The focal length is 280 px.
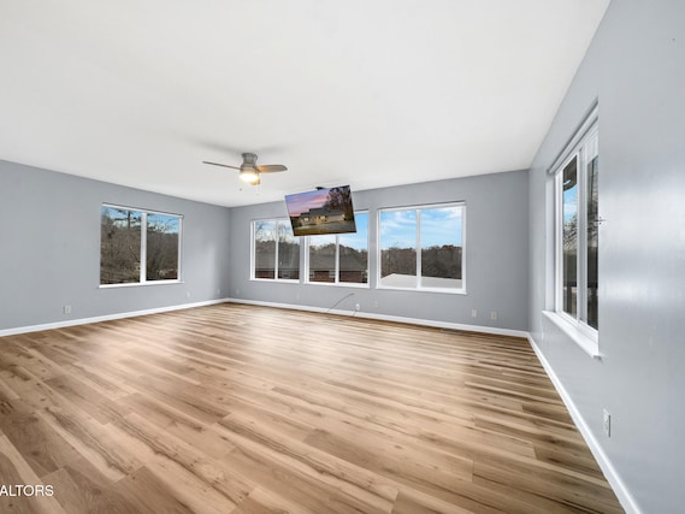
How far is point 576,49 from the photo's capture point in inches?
81.5

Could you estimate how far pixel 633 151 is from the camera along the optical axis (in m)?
1.42

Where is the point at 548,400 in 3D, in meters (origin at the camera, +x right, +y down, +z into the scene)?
(1.81, 1.27, 2.55)

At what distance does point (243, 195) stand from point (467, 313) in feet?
17.7

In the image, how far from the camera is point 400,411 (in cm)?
230

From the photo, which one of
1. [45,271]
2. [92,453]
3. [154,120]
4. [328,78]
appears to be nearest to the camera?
[92,453]

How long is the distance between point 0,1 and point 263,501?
3.21m

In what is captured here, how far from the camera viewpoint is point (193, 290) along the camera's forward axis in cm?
696

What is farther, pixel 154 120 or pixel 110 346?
pixel 110 346

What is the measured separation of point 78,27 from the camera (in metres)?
1.74

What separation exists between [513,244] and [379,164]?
2.61 meters

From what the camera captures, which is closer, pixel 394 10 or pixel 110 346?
pixel 394 10

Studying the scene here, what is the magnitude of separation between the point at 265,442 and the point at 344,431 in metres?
0.56

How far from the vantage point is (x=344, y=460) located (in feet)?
5.58

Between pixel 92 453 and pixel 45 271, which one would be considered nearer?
pixel 92 453

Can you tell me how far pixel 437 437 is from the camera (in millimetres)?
1970

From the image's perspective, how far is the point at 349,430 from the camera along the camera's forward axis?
2.01 m

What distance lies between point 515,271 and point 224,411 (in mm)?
4684

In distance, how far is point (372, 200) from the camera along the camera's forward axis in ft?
19.6

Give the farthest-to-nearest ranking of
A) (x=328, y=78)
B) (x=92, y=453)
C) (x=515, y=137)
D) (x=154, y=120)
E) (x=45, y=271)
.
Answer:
(x=45, y=271) > (x=515, y=137) > (x=154, y=120) > (x=328, y=78) > (x=92, y=453)

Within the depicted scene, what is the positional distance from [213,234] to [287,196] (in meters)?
2.99

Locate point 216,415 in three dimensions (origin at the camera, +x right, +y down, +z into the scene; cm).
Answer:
(-100, 125, 212)

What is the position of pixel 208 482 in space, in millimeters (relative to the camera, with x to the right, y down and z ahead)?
(-744, 1242, 1488)
